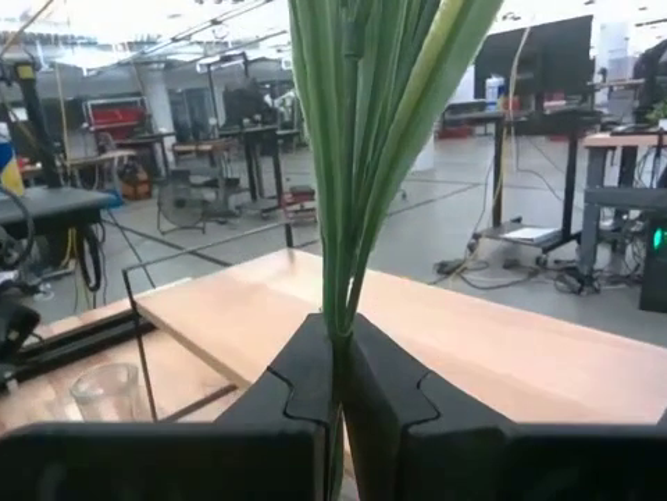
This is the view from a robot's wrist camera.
Taking depth into account, the spot at pixel (600, 343) and the spot at pixel (259, 323) are 23.5cm apart.
The spot at pixel (40, 192) has a depth from the camera of 129.2cm.
Looking through the camera, the spot at pixel (357, 464) is about 8.4cm away.
The distance between the camera and the spot at pixel (626, 166) comes out to 281.5cm.
Along the camera's viewing axis, the spot at pixel (600, 343) is 30.0cm out.
